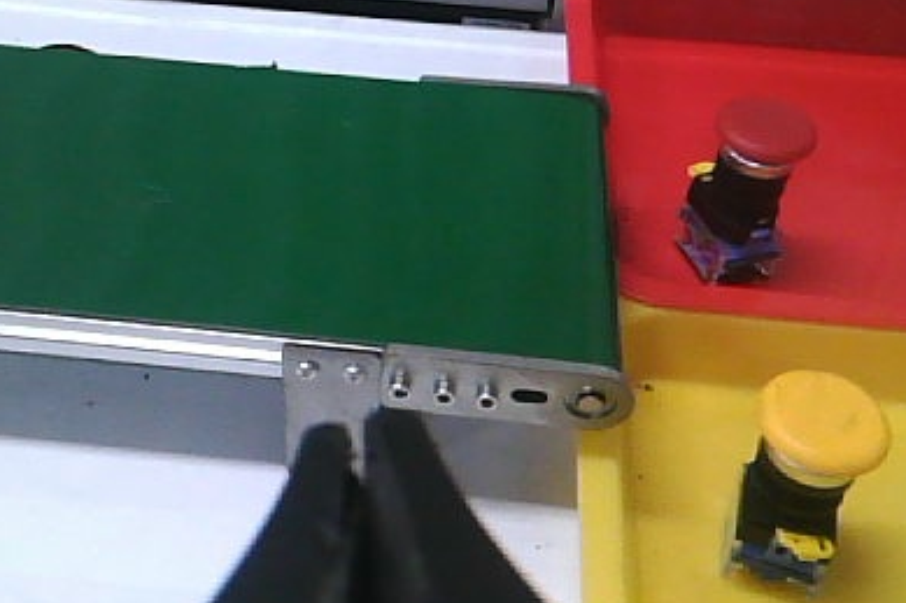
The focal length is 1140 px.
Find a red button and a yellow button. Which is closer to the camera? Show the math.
Red button: at (769, 131), depth ≈ 44.5 cm
Yellow button: at (820, 422), depth ≈ 34.2 cm
Compare the depths: 34.2 < 44.5
Answer: yellow button
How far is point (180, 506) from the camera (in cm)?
40.8
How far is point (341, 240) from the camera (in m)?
0.41
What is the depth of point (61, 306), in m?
0.38
